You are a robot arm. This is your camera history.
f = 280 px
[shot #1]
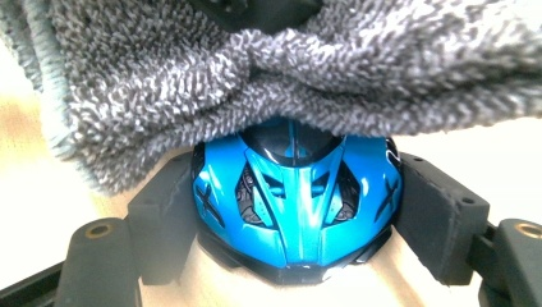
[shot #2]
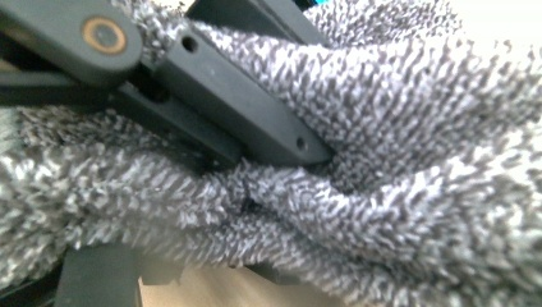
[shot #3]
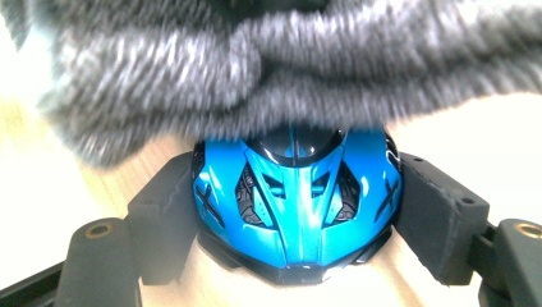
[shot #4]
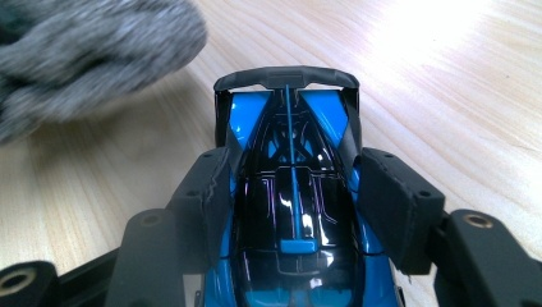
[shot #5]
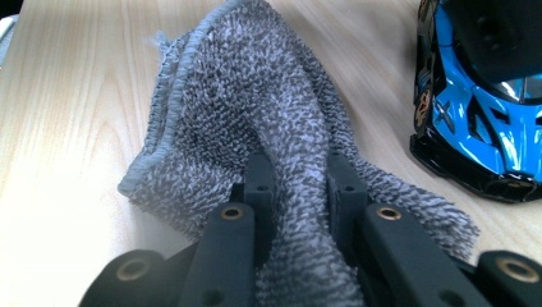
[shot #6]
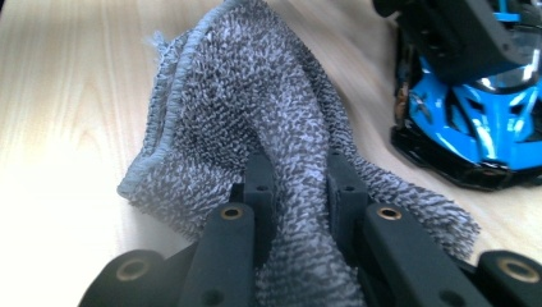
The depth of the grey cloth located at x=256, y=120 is 87 mm.
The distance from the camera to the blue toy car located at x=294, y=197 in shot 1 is 74 mm.
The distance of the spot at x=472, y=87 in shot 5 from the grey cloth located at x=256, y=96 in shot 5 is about 90 mm.
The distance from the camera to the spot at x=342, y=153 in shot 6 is 91 mm.
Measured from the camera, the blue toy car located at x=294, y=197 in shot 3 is 73 mm away.
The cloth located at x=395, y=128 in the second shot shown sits 49 mm from the camera.
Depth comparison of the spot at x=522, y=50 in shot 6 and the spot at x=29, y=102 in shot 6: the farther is the spot at x=29, y=102 in shot 6.
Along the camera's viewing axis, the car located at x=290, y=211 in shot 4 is 84 mm out.
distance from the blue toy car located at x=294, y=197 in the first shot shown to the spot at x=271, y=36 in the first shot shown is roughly 43 mm
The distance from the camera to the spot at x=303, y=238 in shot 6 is 68 mm.
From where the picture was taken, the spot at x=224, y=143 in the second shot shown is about 54 mm away.
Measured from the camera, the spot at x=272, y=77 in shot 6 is 86 mm away.
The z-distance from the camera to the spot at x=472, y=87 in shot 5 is 112 mm.
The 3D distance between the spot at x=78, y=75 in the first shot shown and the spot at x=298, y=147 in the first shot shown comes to 60 mm.
